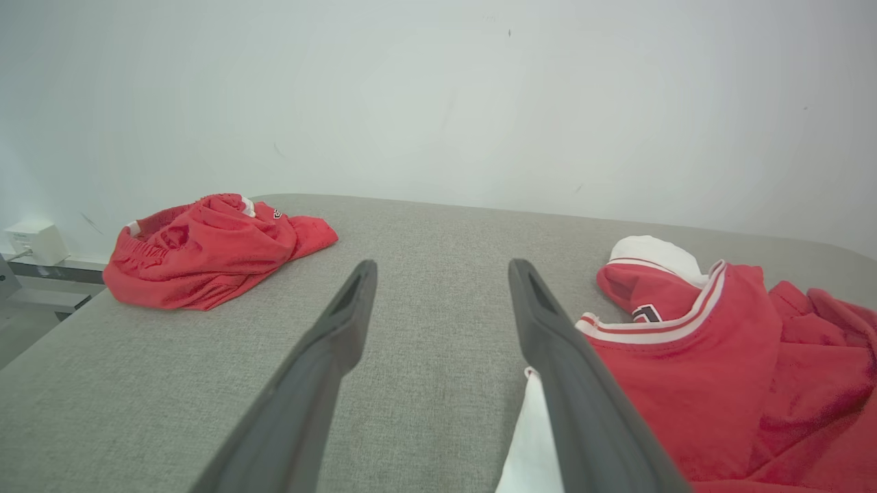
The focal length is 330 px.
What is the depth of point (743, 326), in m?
0.237
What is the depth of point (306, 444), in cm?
6.0
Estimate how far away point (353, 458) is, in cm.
18.9
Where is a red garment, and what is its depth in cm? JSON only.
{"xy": [211, 245], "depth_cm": 26.7}
